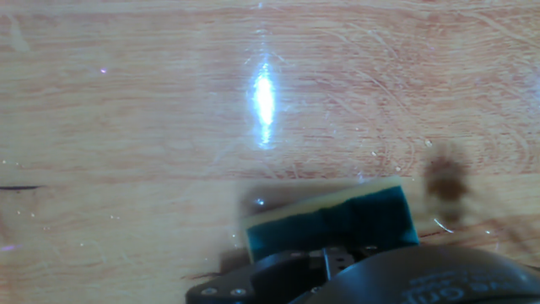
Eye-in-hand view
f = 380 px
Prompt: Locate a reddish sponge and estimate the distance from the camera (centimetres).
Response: I don't see any reddish sponge in this image.

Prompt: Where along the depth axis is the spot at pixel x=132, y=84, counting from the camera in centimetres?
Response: 22.9 cm

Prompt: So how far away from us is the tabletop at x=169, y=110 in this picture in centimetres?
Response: 23.0 cm

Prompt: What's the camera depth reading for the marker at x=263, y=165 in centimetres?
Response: I don't see the marker anywhere in the frame.

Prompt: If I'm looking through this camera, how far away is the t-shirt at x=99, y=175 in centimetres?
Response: I don't see any t-shirt in this image.

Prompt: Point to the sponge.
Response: x=338, y=220

